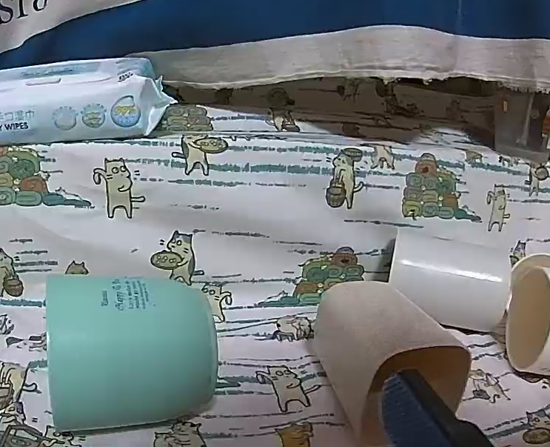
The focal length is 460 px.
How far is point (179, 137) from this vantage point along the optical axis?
1.210ft

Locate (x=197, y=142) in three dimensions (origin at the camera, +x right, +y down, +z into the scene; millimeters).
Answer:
(-63, -67, 367)

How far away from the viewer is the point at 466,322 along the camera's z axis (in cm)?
37.4

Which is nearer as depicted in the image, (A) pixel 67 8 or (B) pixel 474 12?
(A) pixel 67 8

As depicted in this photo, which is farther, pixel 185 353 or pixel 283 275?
pixel 283 275

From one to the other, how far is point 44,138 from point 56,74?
0.203 feet

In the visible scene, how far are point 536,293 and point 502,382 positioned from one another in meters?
0.073

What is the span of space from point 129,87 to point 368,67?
0.203 meters

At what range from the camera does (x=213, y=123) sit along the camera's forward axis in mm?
452

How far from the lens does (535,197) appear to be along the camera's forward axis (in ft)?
1.573

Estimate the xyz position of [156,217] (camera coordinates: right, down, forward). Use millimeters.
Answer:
(-98, -5, 370)

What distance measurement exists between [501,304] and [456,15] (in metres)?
0.272

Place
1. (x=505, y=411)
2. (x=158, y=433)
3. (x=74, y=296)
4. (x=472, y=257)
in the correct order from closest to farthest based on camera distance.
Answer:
(x=74, y=296) < (x=158, y=433) < (x=505, y=411) < (x=472, y=257)

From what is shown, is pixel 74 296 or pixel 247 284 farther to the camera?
pixel 247 284

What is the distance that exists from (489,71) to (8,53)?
516mm

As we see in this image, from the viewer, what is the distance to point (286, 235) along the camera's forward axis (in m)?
0.404

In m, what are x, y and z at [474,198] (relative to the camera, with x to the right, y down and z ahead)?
(0.213, -0.027, 0.451)

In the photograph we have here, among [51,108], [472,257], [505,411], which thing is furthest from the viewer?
[472,257]

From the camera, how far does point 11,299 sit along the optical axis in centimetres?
35.2

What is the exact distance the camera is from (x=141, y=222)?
14.49 inches

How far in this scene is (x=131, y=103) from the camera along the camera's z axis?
1.117ft

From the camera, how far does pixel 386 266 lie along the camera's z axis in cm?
44.2

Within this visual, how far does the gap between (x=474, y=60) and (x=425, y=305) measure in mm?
269
